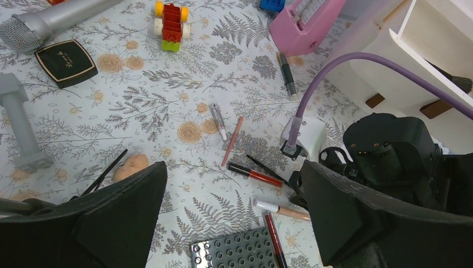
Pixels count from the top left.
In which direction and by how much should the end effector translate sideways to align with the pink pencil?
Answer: Right by 0.3in.
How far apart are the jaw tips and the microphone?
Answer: 15.7in.
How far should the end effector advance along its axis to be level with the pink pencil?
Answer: 9.2in.
